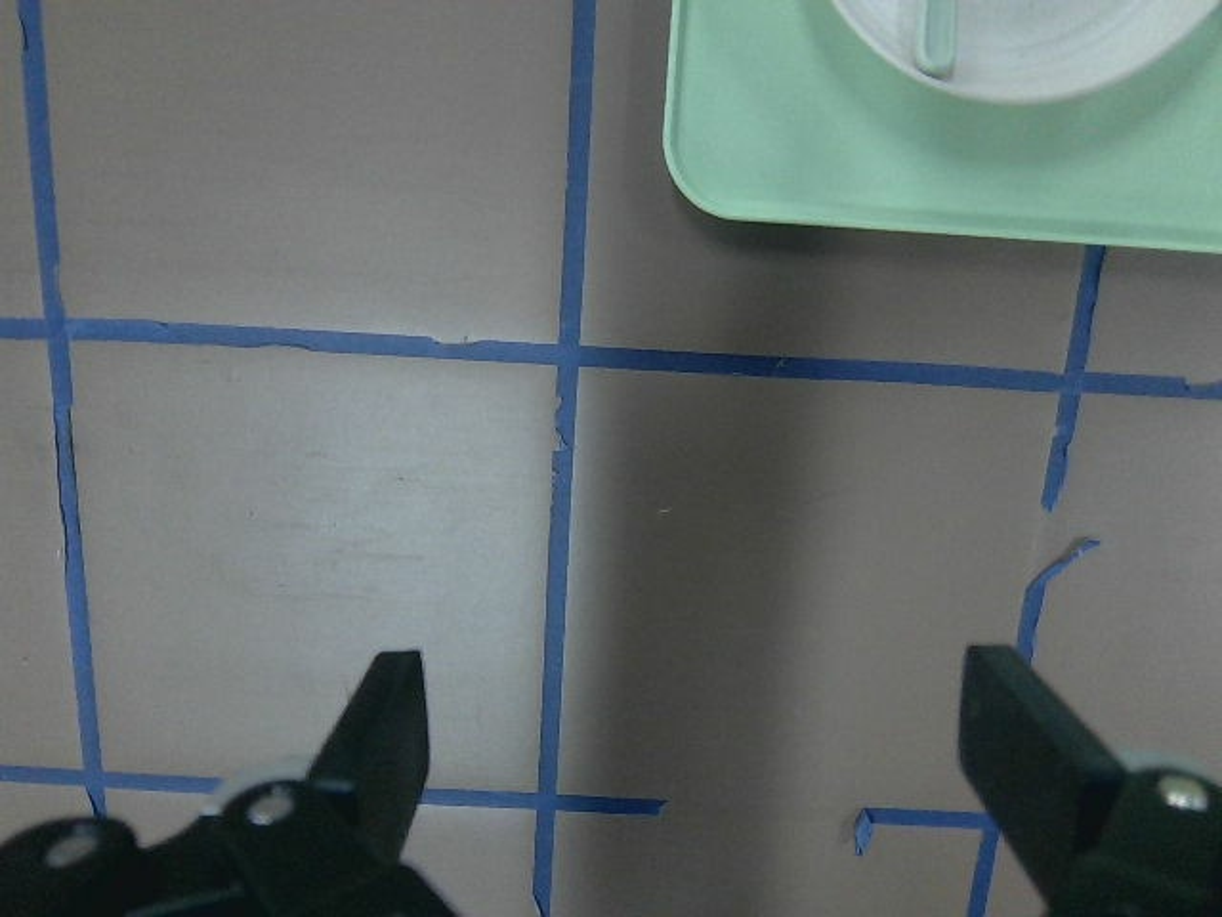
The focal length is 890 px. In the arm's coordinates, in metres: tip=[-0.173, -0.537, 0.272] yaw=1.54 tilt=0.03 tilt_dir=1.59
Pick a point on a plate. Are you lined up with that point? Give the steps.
Plate: at (1024, 52)
Spot straight below the gripper: (648, 420)
Error right in the image ≈ 0.164 m
Error up in the image ≈ 0.160 m
Image right, in the arm's axes = (cos(yaw), sin(yaw)) = (cos(1.54), sin(1.54)) = (0.031, 1.000)
Image up, in the arm's axes = (-sin(yaw), cos(yaw)) = (-1.000, 0.031)
Move = error right × image right + error up × image up = 0.164 × (0.031, 1.000) + 0.160 × (-1.000, 0.031) = (-0.155, 0.169) m
Goal = tip + move = (-0.173, -0.537) + (-0.155, 0.169) = (-0.328, -0.368) m
Length of the move = √((-0.155)² + 0.169²) = 0.229 m
Lined up (within 0.02 m)? 0.229 ≥ 0.02, so no
